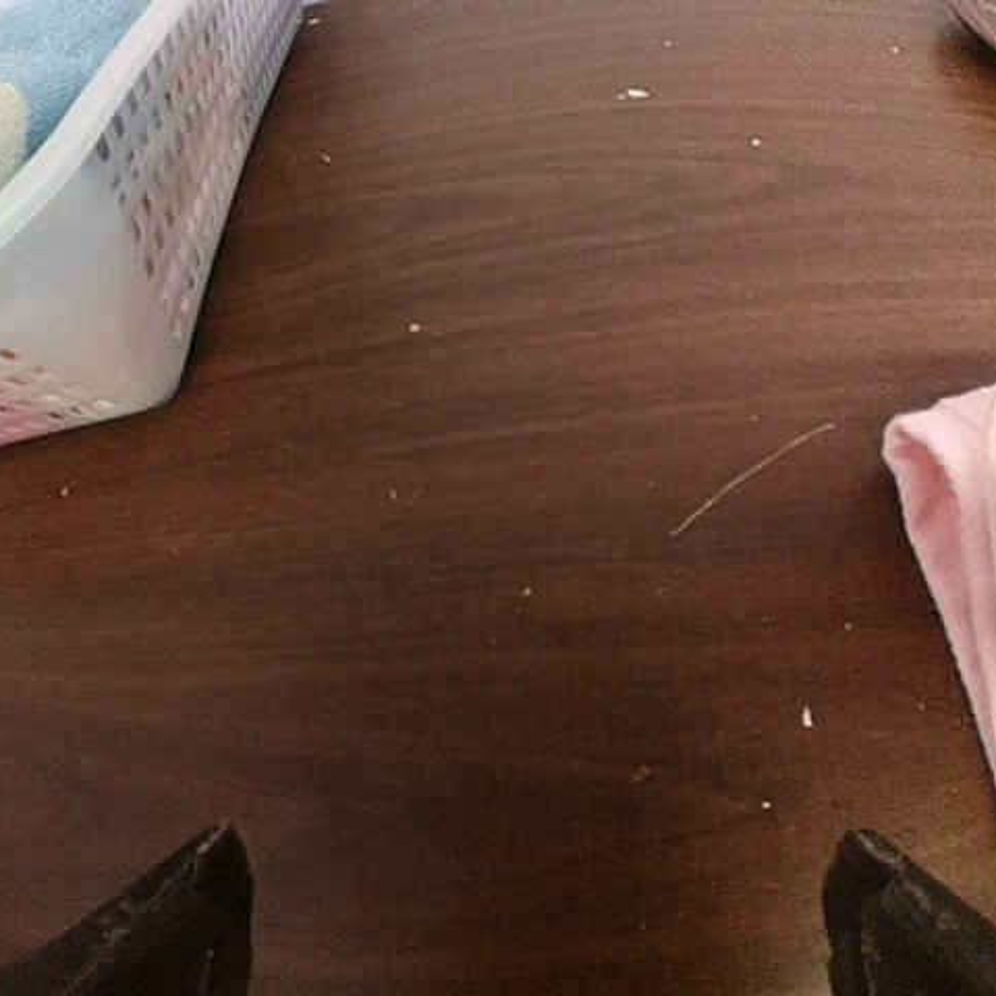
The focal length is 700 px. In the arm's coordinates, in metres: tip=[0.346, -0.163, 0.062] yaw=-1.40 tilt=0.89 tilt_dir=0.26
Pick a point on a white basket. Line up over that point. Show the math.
White basket: at (44, 322)
Spot straight below the gripper: (563, 868)
Offset right in the picture ≈ -0.119 m
Offset up in the picture ≈ 0.110 m
Picture right, in the arm's axes = (cos(yaw), sin(yaw)) = (cos(-1.40), sin(-1.40)) = (0.170, -0.985)
Picture up, in the arm's axes = (-sin(yaw), cos(yaw)) = (0.985, 0.170)
Move = offset right × picture right + offset up × picture up = -0.119 × (0.170, -0.985) + 0.110 × (0.985, 0.170) = (0.088, 0.136) m
Goal = tip + move = (0.346, -0.163) + (0.088, 0.136) = (0.434, -0.027) m
Distance to move = √(0.088² + 0.136²) = 0.162 m
Lined up to begin with (within 0.02 m)? 0.162 ≥ 0.02, so no
